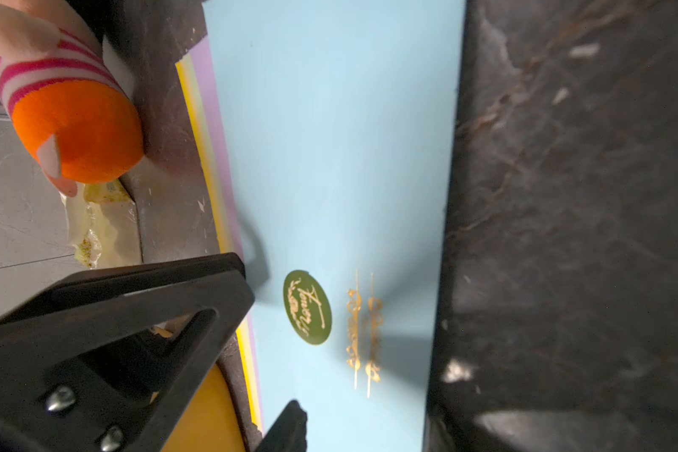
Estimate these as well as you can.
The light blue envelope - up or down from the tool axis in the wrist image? up
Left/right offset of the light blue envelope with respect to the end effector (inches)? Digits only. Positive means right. -0.5
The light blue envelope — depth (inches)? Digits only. 3.5
